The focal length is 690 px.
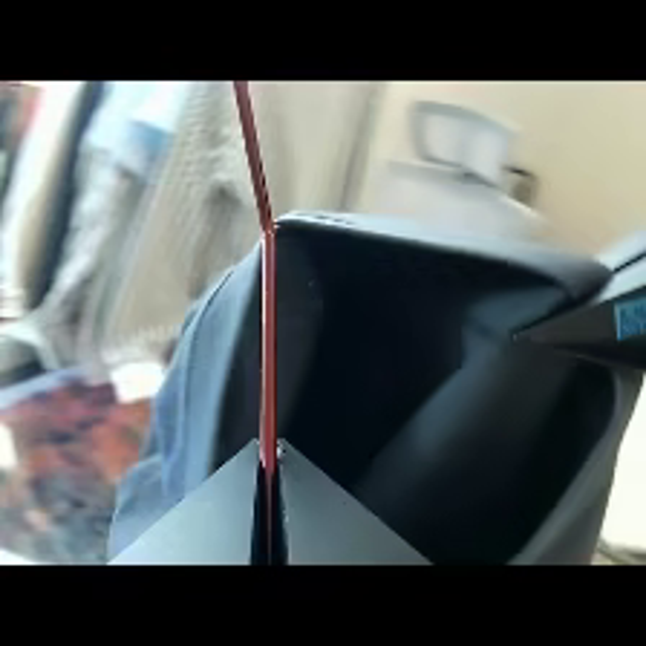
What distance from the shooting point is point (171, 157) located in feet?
3.099

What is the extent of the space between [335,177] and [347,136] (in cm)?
7.0

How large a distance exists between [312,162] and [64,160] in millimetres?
386

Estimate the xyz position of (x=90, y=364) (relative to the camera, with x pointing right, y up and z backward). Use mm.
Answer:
(-303, -44, -1005)

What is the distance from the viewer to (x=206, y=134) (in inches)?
37.93

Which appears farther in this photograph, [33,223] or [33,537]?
[33,223]

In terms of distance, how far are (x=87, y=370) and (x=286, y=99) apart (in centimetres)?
49.9

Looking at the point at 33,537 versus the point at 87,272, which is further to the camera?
the point at 87,272

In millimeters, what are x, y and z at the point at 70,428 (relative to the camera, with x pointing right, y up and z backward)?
(-292, -119, -882)

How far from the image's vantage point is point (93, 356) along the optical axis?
1.010 metres

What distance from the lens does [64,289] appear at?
39.27 inches

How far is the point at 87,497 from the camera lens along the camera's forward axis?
0.785 metres

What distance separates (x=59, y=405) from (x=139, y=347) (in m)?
0.161

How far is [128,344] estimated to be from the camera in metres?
1.030

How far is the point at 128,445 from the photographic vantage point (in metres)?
0.882

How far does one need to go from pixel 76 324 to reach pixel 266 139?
0.396 meters

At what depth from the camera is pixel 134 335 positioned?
1.036 metres

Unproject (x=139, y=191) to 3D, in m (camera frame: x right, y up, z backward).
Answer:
(-0.222, 0.198, -0.959)

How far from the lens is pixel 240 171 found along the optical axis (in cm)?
101.7

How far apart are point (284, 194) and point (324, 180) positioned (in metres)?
0.096

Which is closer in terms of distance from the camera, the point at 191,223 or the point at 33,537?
the point at 33,537
